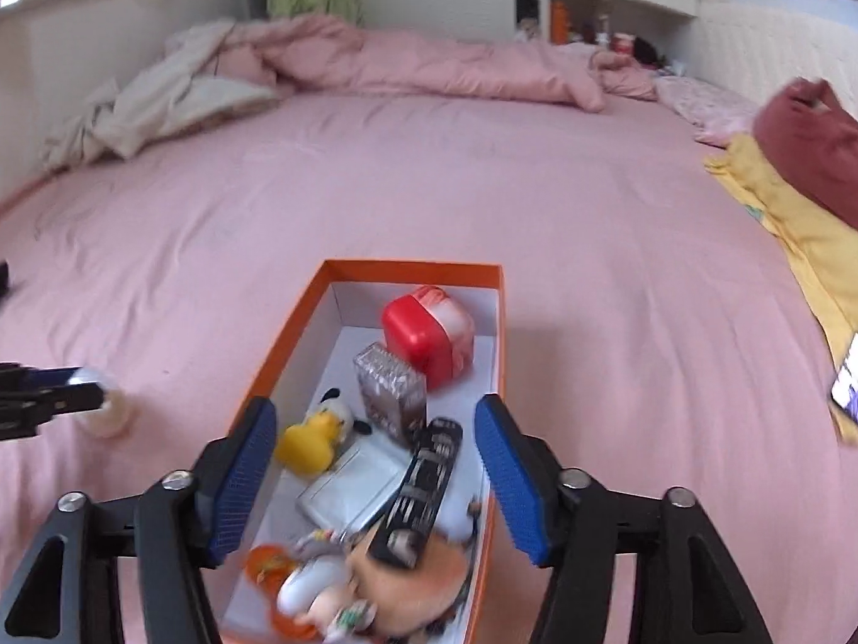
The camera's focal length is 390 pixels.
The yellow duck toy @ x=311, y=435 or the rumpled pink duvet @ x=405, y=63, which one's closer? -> the yellow duck toy
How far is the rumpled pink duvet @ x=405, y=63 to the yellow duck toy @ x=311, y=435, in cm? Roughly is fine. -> ~101 cm
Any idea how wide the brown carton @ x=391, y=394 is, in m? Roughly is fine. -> ~0.05 m
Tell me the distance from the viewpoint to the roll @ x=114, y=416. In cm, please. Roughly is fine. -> ~23 cm
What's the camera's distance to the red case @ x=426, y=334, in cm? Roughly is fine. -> ~23 cm
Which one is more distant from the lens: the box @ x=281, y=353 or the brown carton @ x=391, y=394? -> the box
